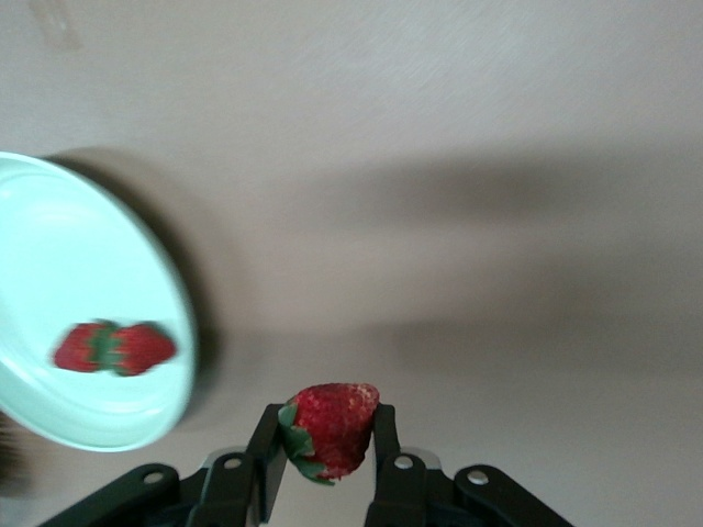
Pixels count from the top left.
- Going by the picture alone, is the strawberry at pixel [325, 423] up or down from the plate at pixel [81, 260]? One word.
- Down.
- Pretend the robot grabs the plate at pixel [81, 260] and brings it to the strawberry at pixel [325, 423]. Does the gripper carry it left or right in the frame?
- Right.
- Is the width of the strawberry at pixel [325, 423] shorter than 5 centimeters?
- Yes.
